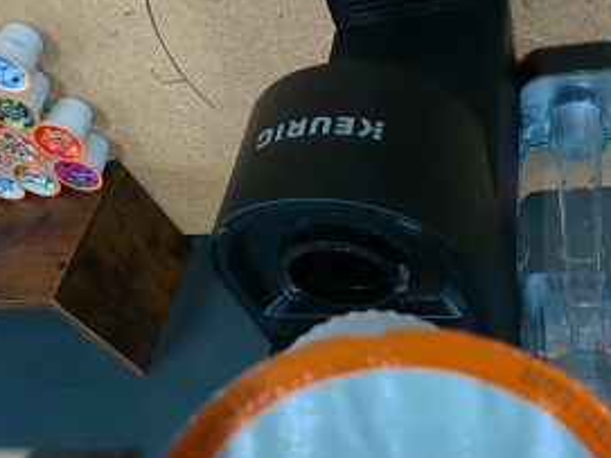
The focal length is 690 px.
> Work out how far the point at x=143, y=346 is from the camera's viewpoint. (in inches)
Roughly 29.6 in.
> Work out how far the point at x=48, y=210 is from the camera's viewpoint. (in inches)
Roughly 28.5 in.
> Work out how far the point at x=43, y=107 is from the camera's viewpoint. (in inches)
Roughly 26.5 in.
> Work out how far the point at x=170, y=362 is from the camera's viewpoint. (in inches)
Roughly 29.1 in.
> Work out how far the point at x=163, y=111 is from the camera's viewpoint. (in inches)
Roughly 25.8 in.
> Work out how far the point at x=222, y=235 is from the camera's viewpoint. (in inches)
Roughly 11.5 in.
